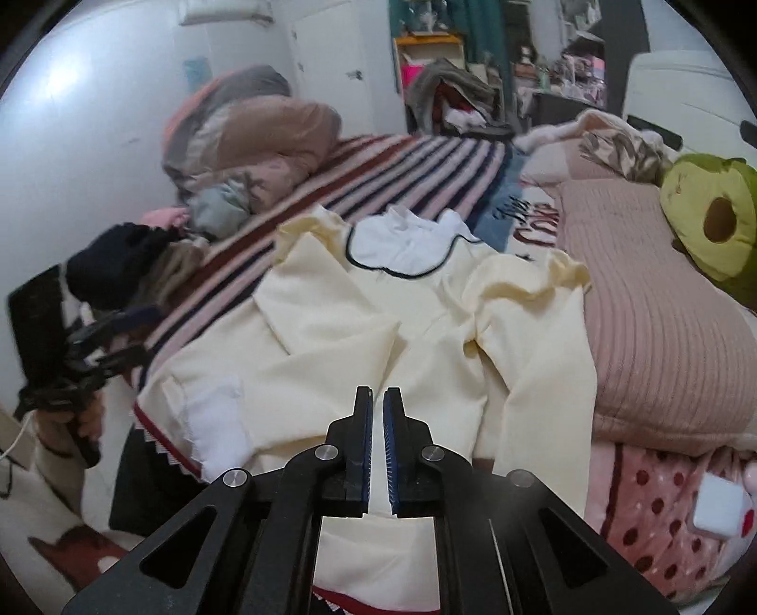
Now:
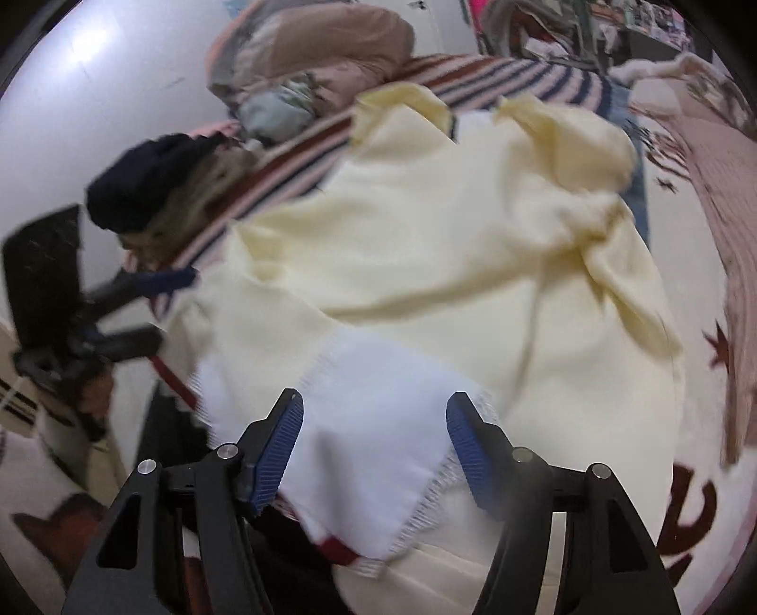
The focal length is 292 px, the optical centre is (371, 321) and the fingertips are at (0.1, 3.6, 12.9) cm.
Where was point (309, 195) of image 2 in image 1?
[245, 295]
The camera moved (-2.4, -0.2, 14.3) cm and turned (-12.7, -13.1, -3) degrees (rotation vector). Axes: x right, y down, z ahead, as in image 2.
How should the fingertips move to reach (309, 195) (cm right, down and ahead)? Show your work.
Match in image 1: (245, 295)
Lens distortion: too large to triangulate
Depth ≈ 30.9 cm
Right of the camera ≈ -7.2 cm
Down from the camera ≈ -14.6 cm
Offset = (right, down, depth) − fingertips = (-7.2, -14.6, 30.9) − (0.1, 3.6, 12.9) = (-7.3, -18.2, 18.0) cm
Would closing now pinch that exact spot? no
